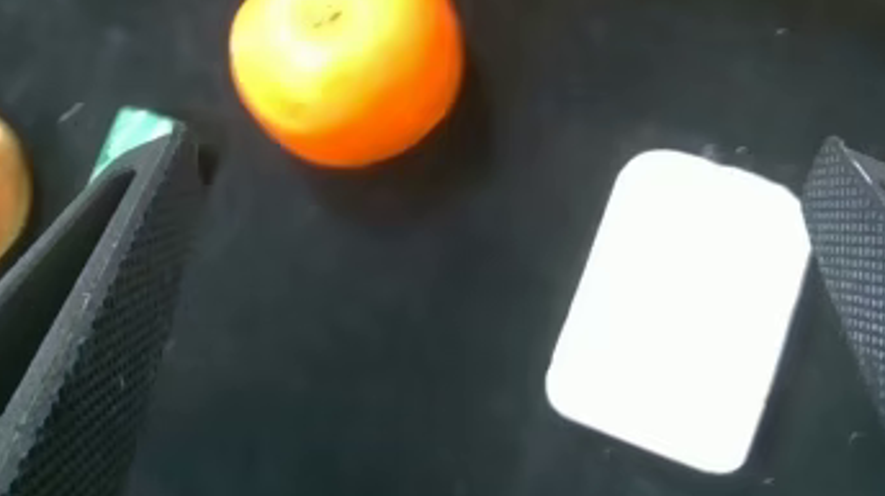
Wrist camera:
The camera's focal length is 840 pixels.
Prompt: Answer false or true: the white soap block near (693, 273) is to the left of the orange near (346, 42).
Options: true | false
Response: false

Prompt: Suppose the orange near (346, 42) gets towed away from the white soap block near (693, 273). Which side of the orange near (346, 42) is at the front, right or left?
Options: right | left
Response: left

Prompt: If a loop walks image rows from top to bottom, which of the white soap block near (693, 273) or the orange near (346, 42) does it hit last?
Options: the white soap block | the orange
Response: the white soap block

